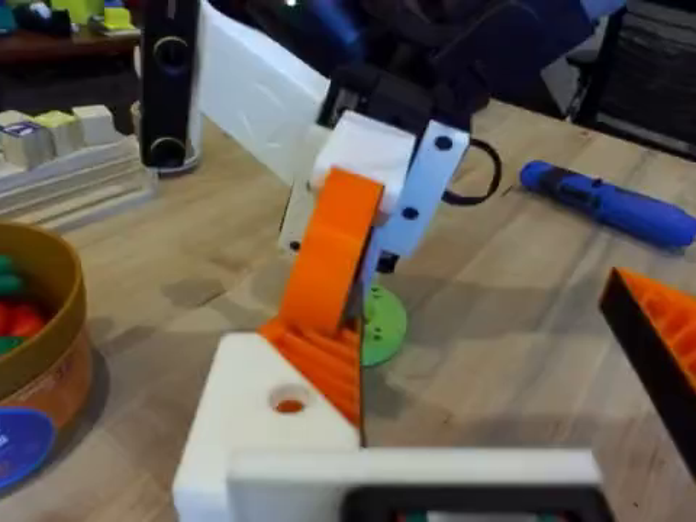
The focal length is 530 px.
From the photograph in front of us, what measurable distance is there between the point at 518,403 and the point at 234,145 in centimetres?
48.0

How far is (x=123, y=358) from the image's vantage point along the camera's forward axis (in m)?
0.373

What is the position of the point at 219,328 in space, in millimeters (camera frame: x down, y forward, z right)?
(52, 407, -99)

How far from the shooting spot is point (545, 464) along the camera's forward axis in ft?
0.246

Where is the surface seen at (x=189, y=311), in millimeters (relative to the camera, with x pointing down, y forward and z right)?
(40, 420, -126)

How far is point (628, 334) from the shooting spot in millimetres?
161

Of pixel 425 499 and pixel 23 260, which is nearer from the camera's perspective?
pixel 425 499

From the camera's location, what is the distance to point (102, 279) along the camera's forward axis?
441 mm

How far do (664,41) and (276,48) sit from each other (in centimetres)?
163.5

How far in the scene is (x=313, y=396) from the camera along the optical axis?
0.101 metres

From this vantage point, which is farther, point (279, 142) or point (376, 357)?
point (376, 357)

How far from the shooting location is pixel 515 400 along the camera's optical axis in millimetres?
380

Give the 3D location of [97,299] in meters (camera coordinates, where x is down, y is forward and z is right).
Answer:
(0.030, 0.420, -0.198)

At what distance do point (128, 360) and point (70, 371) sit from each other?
0.085 metres

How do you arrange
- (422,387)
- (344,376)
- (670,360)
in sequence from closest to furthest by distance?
(344,376)
(670,360)
(422,387)

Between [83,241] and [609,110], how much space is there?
1674mm

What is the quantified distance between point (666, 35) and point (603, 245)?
1.269m

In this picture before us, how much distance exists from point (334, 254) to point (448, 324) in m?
0.299

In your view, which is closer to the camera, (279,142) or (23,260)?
(279,142)

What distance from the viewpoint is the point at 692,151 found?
1552 mm

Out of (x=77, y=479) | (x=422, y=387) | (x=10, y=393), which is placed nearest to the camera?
(x=10, y=393)

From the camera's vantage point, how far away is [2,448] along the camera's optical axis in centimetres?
26.4

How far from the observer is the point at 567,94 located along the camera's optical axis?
1996 millimetres
